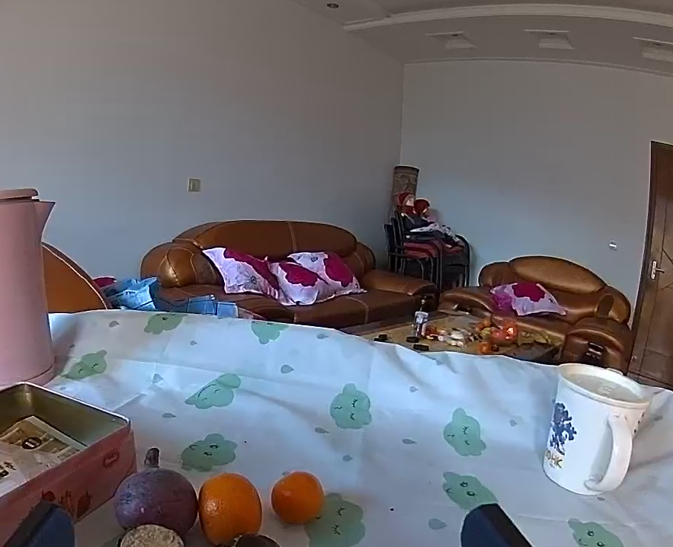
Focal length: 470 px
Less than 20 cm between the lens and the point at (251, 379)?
no
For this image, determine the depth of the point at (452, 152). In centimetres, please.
457.6 cm
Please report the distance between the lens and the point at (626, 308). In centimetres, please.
329.6 cm
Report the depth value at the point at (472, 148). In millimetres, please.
4440 mm
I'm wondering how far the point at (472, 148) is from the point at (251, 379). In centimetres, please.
443.2 cm
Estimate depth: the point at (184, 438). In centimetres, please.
37.4 cm
